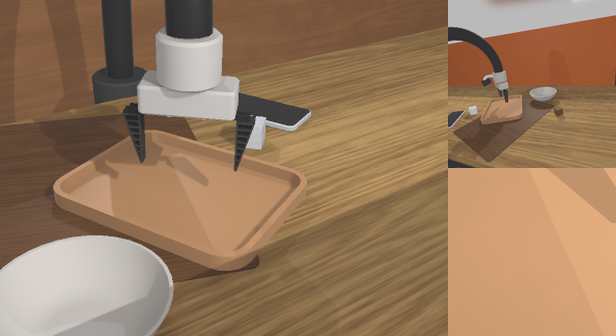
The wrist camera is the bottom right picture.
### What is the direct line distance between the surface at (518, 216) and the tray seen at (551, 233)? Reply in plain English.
Approximately 17 millimeters.

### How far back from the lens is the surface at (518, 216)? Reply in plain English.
The depth is 141 millimeters.

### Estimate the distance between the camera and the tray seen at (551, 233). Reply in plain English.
142 millimeters.

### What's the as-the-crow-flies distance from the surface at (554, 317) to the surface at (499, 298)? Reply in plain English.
I get 29 millimeters.

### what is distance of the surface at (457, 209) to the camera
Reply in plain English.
Around 143 millimeters.

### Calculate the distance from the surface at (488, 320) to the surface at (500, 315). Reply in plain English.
Estimated: 7 millimeters.

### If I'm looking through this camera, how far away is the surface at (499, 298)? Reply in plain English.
156 millimeters from the camera.

